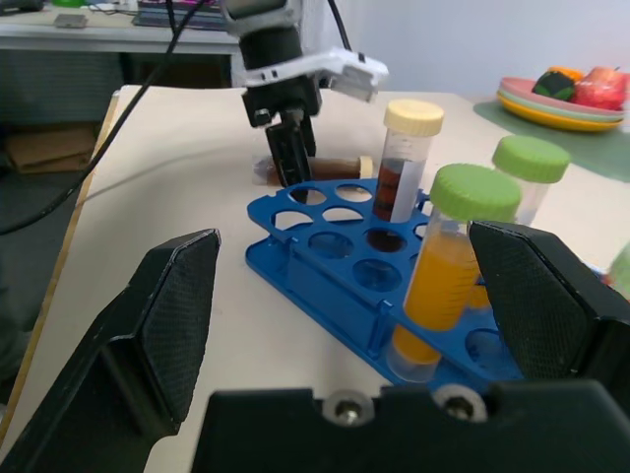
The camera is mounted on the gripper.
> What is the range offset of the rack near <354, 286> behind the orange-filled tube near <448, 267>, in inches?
1.5 inches
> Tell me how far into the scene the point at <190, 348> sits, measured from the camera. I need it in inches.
3.1 inches
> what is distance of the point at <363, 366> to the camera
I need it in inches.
8.3 inches
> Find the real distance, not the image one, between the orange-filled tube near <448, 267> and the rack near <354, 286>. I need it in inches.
2.1 inches
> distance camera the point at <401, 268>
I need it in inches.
8.6 inches
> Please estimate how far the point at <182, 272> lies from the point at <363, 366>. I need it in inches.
6.2 inches
